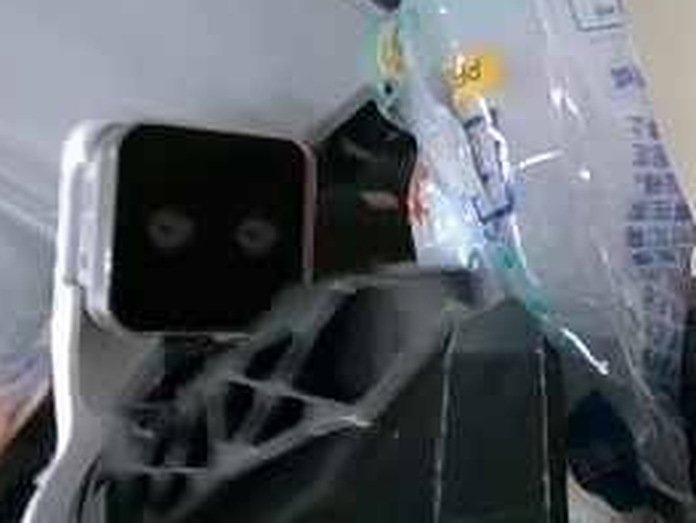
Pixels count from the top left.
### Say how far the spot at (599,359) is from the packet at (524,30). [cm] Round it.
3 centimetres

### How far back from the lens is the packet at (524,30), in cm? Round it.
9 centimetres

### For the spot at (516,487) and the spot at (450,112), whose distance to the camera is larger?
The spot at (450,112)

